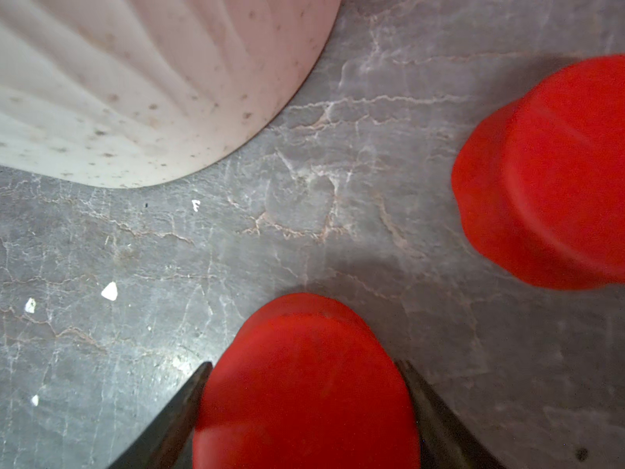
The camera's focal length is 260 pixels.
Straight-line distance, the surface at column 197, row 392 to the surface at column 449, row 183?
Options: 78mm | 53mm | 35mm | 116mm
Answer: 116mm
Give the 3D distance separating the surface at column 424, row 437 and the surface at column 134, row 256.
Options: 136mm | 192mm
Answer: 136mm
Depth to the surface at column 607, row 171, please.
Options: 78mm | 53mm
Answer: 78mm
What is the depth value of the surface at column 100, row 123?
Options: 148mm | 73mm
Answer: 73mm
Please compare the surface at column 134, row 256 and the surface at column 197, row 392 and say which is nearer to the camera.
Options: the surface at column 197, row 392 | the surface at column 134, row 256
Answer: the surface at column 197, row 392
